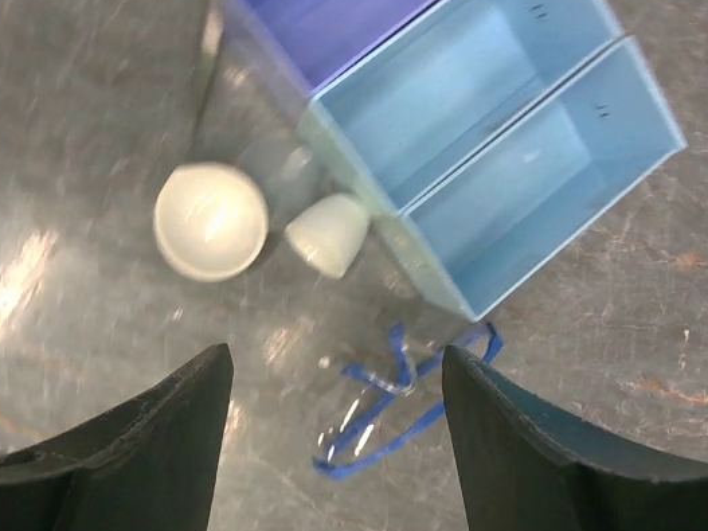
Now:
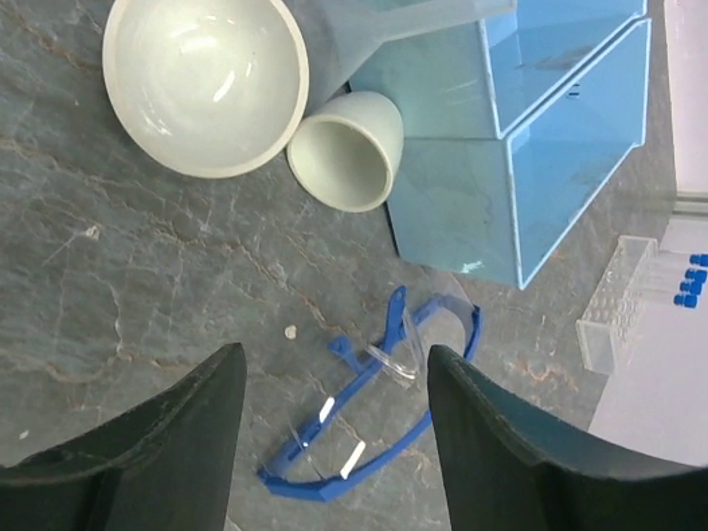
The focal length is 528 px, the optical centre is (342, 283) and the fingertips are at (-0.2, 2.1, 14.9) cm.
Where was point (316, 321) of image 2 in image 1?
[346, 353]
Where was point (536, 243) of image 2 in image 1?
[516, 275]
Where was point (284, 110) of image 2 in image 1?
[258, 230]
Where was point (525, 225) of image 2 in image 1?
[514, 260]
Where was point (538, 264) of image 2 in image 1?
[505, 292]
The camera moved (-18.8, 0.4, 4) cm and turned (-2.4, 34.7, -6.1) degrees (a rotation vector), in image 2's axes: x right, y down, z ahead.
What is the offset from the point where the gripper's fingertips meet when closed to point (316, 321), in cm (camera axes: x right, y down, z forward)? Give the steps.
Same point in image 1: (346, 353)
Lens distortion: small
Without the rotation = (346, 353) rotated by (2.4, -34.7, 6.1) degrees = (-25, 323)
Shift in x = -25 - 316 = -341 px
Pixels from centre = -25 - 342 = -367 px
Depth = (focal length * move right - pixels from centre * move ahead) / shift = (528 * (-18.8) - (-367) * 4) / (-341) = (-9926.4 - (-1468)) / (-341) = -8458.4 / (-341) = 24.8 cm
Right of the camera = (x - centre x) * depth / focal length = (316 - 342) * 24.8 / 528 = -1.2 cm
Down from the camera = (y - centre y) * depth / focal length = (321 - 283) * 24.8 / 528 = 1.8 cm
From the fingertips = (right, down, depth) - fingertips = (-1.2, 1.8, 24.8) - (-0.2, 2.1, 14.9) = (-1.0, -0.3, 9.9) cm
If I closed now, would that point be between the fingertips? no
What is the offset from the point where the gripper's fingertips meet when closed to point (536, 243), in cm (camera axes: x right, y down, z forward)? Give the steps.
Same point in image 1: (516, 275)
Lens distortion: small
Without the rotation = (516, 275) rotated by (2.4, -34.7, 6.1) degrees = (188, 253)
Shift in x = 188 - 536 = -348 px
Pixels from centre = 188 - 342 = -154 px
Depth = (focal length * move right - pixels from centre * move ahead) / shift = (528 * (-18.8) - (-154) * 4) / (-348) = (-9926.4 - (-616)) / (-348) = -9310.4 / (-348) = 26.8 cm
Right of the camera = (x - centre x) * depth / focal length = (536 - 342) * 26.8 / 528 = 9.8 cm
Down from the camera = (y - centre y) * depth / focal length = (243 - 283) * 26.8 / 528 = -2.0 cm
From the fingertips = (right, down, depth) - fingertips = (9.8, -2.0, 26.8) - (-0.2, 2.1, 14.9) = (10.0, -4.1, 11.9) cm
If I closed now, would that point be between the fingertips? no
